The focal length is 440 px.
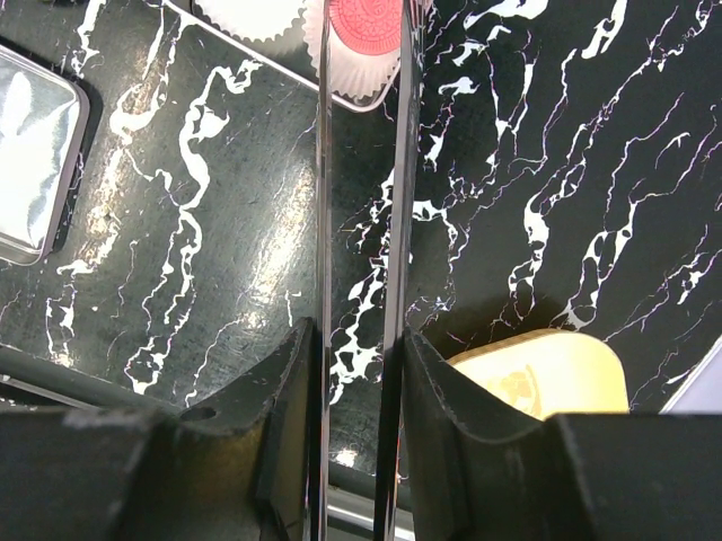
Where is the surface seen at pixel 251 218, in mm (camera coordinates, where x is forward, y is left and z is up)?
(283, 73, 37)

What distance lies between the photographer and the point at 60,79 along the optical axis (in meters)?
0.245

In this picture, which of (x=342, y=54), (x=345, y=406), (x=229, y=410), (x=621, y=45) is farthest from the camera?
(x=345, y=406)

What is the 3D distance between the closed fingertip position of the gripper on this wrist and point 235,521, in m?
0.095

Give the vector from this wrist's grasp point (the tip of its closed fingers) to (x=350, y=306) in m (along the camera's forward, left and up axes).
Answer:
(0.159, 0.009, -0.002)

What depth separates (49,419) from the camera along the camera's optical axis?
1.31 inches

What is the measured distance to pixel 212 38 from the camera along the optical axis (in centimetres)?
24.7

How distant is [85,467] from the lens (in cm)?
3.1

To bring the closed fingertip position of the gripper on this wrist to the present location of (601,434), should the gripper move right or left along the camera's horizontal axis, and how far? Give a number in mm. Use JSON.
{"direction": "right", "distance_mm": 19}

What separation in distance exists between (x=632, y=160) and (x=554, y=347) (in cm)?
13.3

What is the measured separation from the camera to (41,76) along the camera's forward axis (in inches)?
9.70

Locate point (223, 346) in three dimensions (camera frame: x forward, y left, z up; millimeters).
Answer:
(314, 101, -51)

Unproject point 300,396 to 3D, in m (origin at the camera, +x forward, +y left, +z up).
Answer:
(0.085, 0.012, -0.023)

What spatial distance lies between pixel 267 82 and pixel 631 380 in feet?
1.113

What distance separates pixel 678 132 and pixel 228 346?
332mm

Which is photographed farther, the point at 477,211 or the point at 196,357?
the point at 196,357

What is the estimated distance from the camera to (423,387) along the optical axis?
91 mm

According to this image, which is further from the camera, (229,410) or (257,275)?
(257,275)

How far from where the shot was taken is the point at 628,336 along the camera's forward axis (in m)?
0.328

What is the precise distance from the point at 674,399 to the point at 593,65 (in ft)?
0.873

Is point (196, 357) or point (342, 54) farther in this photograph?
point (196, 357)

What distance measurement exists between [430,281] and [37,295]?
265 mm

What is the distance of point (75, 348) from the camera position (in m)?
0.308

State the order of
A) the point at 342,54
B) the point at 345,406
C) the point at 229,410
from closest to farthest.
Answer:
the point at 229,410
the point at 342,54
the point at 345,406

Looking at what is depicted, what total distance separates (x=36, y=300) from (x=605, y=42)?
0.397 m

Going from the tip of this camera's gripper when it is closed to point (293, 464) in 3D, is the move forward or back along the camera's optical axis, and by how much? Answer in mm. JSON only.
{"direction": "back", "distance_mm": 69}

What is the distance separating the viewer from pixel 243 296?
0.989 ft
